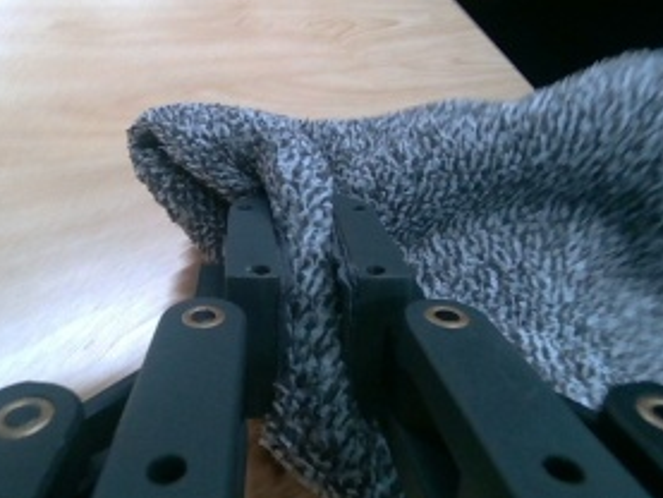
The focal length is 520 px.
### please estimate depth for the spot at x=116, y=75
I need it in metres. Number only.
0.252

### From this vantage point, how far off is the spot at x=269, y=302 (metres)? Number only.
0.083

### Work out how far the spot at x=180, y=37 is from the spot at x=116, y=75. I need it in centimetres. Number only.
6.2

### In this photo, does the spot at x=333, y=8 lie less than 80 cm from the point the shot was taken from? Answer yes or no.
yes

